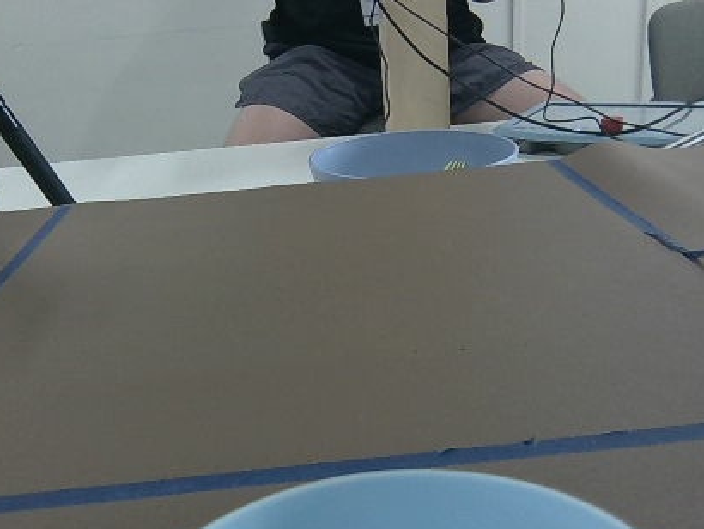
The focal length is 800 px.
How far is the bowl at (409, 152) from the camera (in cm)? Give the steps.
Actual size ≈ 19.7 cm
Edge pixels: (309, 161), (512, 142)
Apparent size = √((512 − 309)² + (161 − 142)²) = 204 px
Distance = focal length × actual size / apparent size = 800 × 19.7 / 204 = 77.3 cm
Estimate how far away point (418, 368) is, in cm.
34.8
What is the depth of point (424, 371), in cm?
34.5
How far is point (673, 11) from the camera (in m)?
1.789
